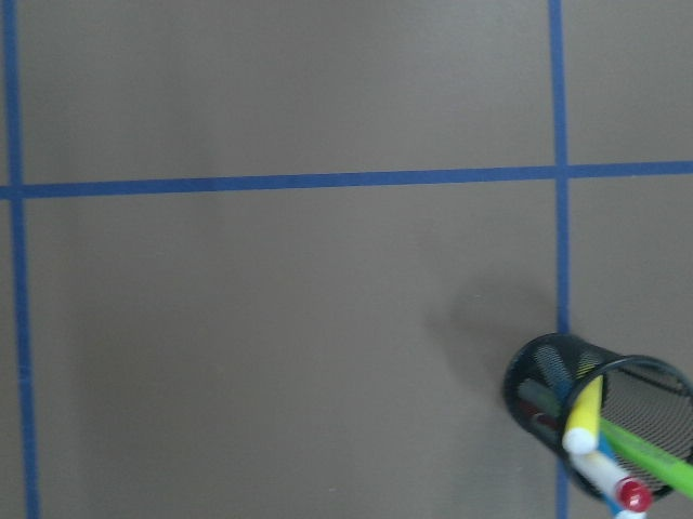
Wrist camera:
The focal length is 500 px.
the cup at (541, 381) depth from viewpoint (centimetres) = 34.2
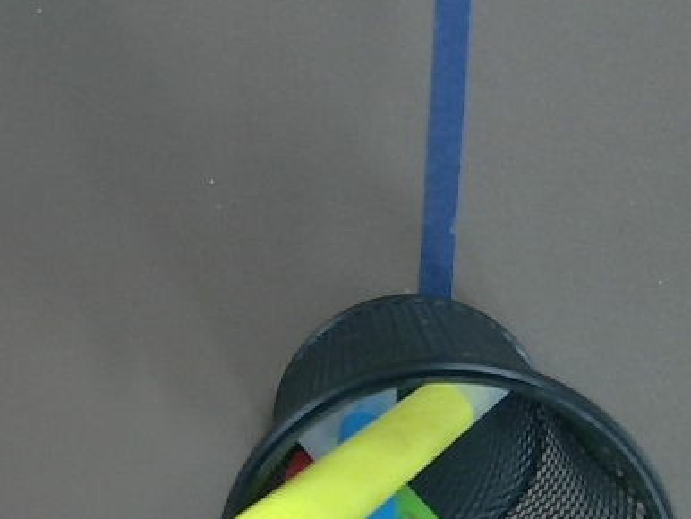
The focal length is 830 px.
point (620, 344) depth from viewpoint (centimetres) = 24.9
